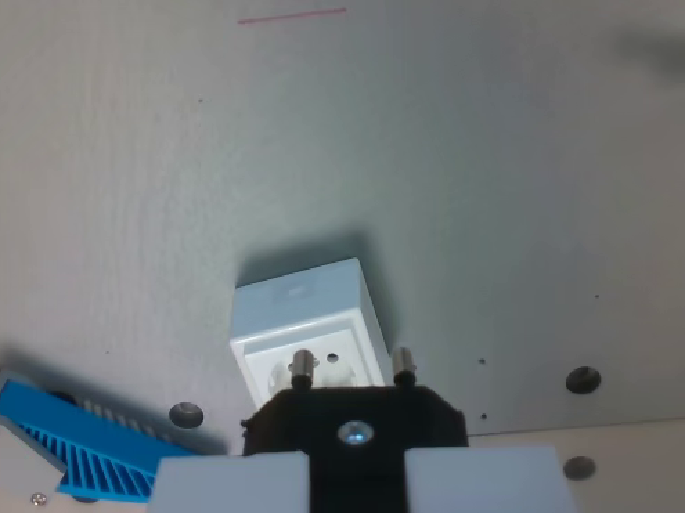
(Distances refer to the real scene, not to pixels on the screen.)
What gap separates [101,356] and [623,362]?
26.6 centimetres

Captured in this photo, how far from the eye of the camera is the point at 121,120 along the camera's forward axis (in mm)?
365

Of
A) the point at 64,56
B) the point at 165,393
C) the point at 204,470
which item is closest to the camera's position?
the point at 204,470

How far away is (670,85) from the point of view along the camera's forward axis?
36.5 cm

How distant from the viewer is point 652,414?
1.496ft

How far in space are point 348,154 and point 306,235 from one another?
4.6 centimetres

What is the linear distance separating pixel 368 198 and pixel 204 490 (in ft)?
0.943

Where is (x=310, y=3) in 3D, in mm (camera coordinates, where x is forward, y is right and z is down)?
(342, -13, -103)

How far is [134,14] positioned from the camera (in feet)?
1.125

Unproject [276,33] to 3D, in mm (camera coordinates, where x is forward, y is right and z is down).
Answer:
(348, -27, -92)

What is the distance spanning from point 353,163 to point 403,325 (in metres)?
0.092

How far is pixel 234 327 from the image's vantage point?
38.2 cm

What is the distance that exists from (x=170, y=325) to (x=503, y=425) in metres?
0.183

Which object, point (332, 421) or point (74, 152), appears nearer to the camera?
point (332, 421)

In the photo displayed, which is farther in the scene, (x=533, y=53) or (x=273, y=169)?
(x=273, y=169)

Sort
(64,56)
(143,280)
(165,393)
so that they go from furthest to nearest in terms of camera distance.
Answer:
(165,393) > (143,280) > (64,56)

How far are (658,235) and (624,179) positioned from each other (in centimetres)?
3.6

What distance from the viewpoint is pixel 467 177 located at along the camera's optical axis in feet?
1.254

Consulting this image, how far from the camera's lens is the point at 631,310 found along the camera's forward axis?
0.422 metres

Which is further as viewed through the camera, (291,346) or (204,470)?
(291,346)

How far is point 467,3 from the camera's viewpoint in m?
0.344

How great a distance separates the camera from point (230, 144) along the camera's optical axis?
37.2 cm

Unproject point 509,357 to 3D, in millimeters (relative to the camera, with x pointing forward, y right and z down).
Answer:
(434, 86, 51)
